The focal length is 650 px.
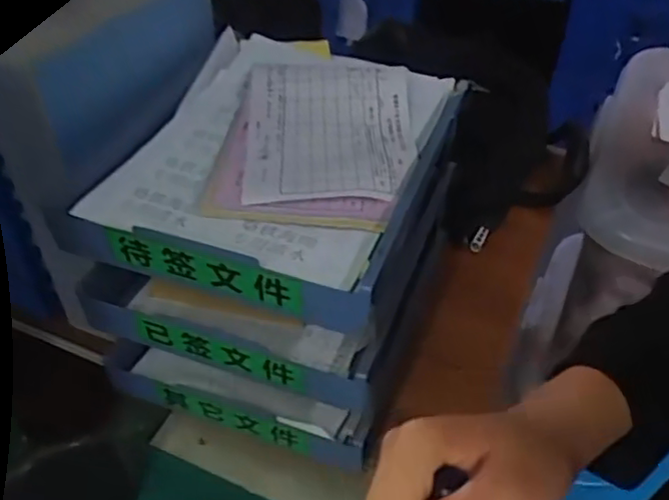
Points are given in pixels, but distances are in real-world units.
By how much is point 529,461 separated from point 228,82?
0.479m

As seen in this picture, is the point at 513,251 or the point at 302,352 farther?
the point at 513,251

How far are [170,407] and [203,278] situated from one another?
0.215m

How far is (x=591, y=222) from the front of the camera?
0.792 m

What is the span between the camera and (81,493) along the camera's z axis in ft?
1.799

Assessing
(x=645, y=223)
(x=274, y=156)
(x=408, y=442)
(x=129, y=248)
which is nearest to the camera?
(x=408, y=442)

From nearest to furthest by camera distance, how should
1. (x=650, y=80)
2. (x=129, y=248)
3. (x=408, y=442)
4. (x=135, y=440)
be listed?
(x=408, y=442) → (x=129, y=248) → (x=135, y=440) → (x=650, y=80)

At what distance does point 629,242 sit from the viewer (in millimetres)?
787

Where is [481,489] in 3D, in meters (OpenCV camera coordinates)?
(0.054, 0.089, 0.238)

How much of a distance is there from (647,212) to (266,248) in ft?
1.710

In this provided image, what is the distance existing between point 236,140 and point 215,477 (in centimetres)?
30.7

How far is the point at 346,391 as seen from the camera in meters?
0.498

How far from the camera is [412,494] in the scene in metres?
0.244

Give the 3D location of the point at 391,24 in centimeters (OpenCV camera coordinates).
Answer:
(9.0, -35.8, 102.4)

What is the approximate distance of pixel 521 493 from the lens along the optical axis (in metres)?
0.239

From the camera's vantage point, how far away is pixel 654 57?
41.76 inches

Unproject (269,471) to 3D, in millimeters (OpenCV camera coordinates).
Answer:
(-58, 201, 584)

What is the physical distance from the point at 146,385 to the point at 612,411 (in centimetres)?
44.1

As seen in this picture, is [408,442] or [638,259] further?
[638,259]

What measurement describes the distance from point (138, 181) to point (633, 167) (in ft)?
2.227

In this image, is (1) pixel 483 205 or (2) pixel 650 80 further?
(2) pixel 650 80

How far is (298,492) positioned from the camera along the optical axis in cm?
57.7

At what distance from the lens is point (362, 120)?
58.5 centimetres
